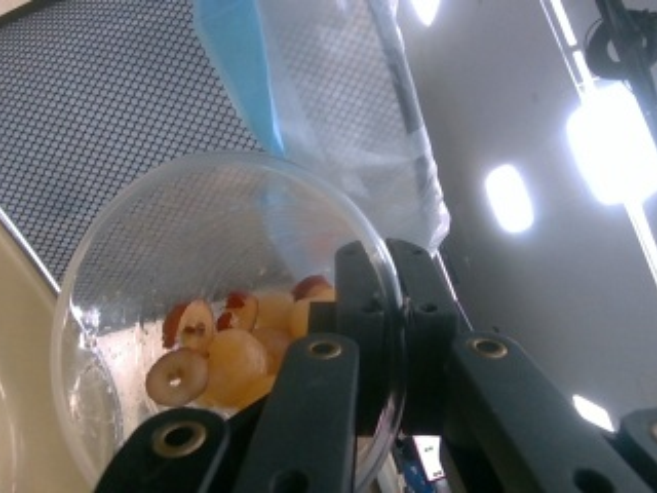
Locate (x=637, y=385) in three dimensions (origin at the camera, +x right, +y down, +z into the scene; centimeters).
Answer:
(170.8, 76.6, 241.6)

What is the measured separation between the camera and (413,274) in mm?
92

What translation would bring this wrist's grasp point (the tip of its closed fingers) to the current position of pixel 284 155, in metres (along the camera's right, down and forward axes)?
(-0.027, -0.043, 0.059)

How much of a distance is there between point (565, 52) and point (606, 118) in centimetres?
34.8

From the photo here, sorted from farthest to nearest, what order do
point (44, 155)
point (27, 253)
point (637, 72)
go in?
point (637, 72) → point (44, 155) → point (27, 253)

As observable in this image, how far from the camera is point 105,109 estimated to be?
0.191 m

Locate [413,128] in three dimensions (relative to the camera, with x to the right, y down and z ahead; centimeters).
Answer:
(3.6, -5.0, 18.8)

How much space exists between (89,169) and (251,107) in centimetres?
8.4

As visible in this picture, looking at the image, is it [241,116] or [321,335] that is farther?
[241,116]

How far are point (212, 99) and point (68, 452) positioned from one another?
0.452ft

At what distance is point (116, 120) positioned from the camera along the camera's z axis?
0.192 meters

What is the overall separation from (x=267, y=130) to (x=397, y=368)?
0.378 ft

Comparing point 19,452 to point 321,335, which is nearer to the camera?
point 321,335

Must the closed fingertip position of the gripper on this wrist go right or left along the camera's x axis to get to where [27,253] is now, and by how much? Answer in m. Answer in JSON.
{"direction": "left", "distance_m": 0.101}

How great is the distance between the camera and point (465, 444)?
0.069 meters

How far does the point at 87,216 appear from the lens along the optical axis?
0.206 meters

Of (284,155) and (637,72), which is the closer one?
(284,155)

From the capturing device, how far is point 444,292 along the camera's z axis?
0.084 m

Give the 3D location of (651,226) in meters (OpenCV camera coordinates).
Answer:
(1.407, -0.085, 1.905)

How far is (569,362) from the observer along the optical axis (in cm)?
284.8

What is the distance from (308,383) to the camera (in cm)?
6.4

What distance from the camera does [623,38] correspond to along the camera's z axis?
156.0 centimetres

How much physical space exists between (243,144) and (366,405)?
0.140 metres

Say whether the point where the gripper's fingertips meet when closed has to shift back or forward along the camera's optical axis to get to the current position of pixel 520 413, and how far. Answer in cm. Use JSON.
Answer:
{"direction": "back", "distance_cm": 5.6}

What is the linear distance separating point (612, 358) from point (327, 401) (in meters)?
2.993

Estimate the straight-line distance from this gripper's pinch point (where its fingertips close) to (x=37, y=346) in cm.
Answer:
10.4

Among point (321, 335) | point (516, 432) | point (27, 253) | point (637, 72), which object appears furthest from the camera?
point (637, 72)
